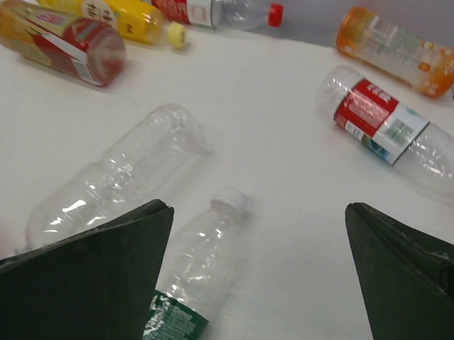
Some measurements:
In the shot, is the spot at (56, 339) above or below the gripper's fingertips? Below
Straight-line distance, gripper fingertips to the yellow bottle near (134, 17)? Roughly 380 mm
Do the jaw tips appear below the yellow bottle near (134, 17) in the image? Yes
